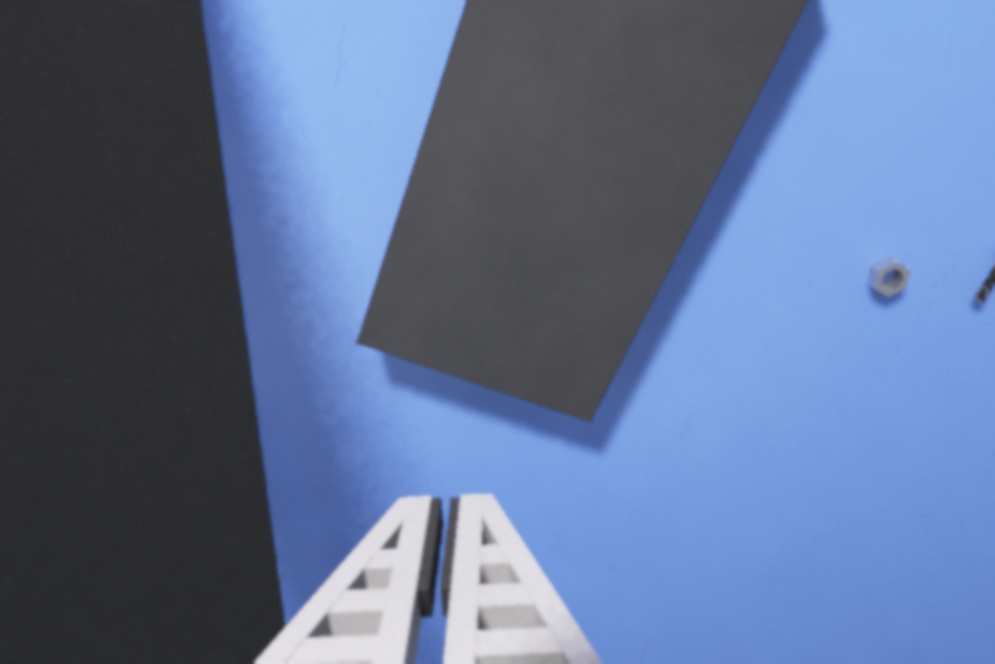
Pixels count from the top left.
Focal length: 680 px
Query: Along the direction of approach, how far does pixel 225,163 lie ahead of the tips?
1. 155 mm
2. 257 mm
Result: 2
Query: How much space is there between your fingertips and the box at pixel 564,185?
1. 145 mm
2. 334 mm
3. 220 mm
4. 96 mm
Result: 3
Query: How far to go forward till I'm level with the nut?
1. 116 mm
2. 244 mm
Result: 2
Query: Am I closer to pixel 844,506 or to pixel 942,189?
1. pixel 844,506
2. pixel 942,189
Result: 2
